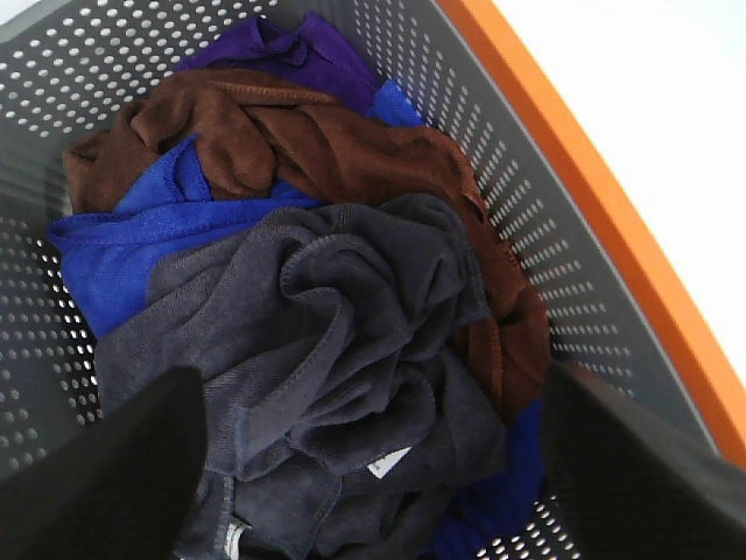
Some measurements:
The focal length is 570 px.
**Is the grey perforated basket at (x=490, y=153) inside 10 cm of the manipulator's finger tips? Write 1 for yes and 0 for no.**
0

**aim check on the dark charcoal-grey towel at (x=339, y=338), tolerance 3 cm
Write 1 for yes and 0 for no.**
0

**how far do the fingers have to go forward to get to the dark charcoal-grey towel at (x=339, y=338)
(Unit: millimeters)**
131 mm.

